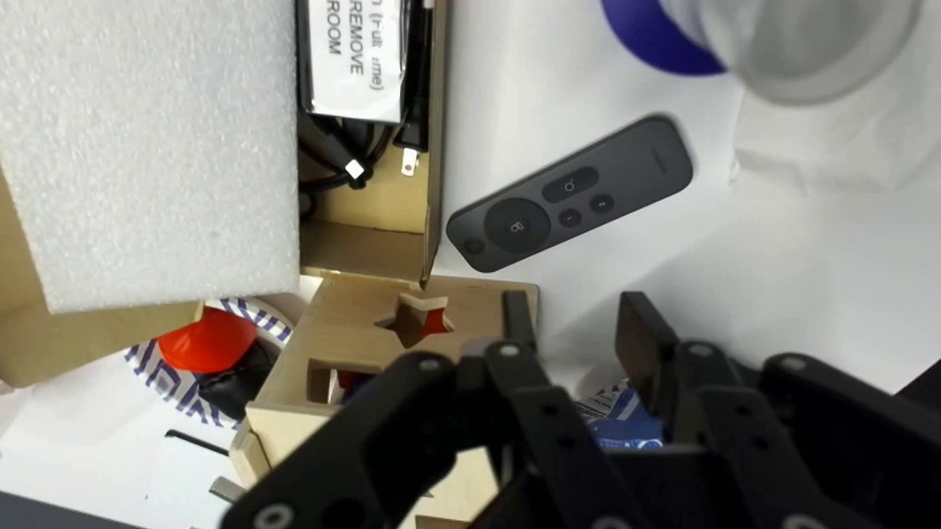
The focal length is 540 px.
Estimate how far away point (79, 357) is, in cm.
27.4
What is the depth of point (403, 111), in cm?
25.0
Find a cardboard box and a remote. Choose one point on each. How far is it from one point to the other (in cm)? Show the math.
Cardboard box: at (364, 248), depth ~ 32.3 cm
Remote: at (570, 192), depth ~ 30.2 cm
Gap across the image ~ 12.3 cm
Depth gap = 32.3 - 30.2 = 2.1 cm
Total distance = sqrt(gap across the image**2 + depth gap**2) = sqrt(12.3**2 + 2.1**2) = 12.5 cm
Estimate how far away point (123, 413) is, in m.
0.517
